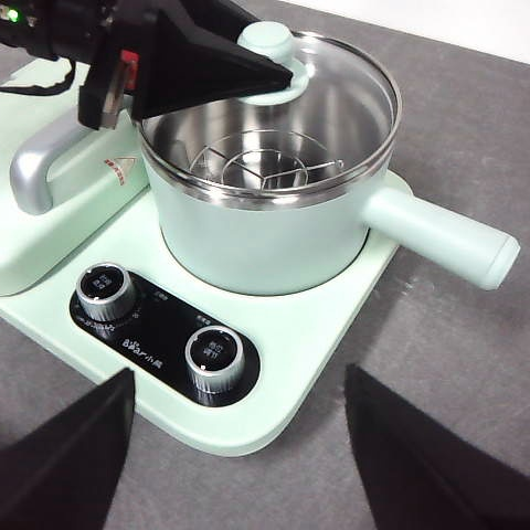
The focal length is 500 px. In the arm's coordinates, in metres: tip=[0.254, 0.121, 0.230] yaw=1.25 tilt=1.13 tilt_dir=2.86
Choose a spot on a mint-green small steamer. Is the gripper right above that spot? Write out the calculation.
Mint-green small steamer: at (253, 233)
Where the gripper would land: below the picture
Offset right in the picture ≈ 0.002 m
Offset up in the picture ≈ 0.140 m
Picture right, in the arm's axes = (cos(yaw), sin(yaw)) = (cos(1.25), sin(1.25)) = (0.315, 0.949)
Picture up, in the arm's axes = (-sin(yaw), cos(yaw)) = (-0.949, 0.315)
Move = offset right × picture right + offset up × picture up = 0.002 × (0.315, 0.949) + 0.140 × (-0.949, 0.315) = (-0.132, 0.046) m
Target = tip + move = (0.254, 0.121) + (-0.132, 0.046) = (0.122, 0.167) m
Length of the move = √((-0.132)² + 0.046²) = 0.140 m
Lined up (within 0.02 m)? 0.140 ≥ 0.02, so no
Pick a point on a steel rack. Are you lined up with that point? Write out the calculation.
Steel rack: at (257, 159)
Where the gripper would land: below the picture
Offset right in the picture ≈ 0.006 m
Offset up in the picture ≈ 0.242 m
Picture right, in the arm's axes = (cos(yaw), sin(yaw)) = (cos(1.25), sin(1.25)) = (0.315, 0.949)
Picture up, in the arm's axes = (-sin(yaw), cos(yaw)) = (-0.949, 0.315)
Move = offset right × picture right + offset up × picture up = 0.006 × (0.315, 0.949) + 0.242 × (-0.949, 0.315) = (-0.228, 0.082) m
Target = tip + move = (0.254, 0.121) + (-0.228, 0.082) = (0.026, 0.203) m
Length of the move = √((-0.228)² + 0.082²) = 0.242 m
Lined up (within 0.02 m)? 0.242 ≥ 0.02, so no
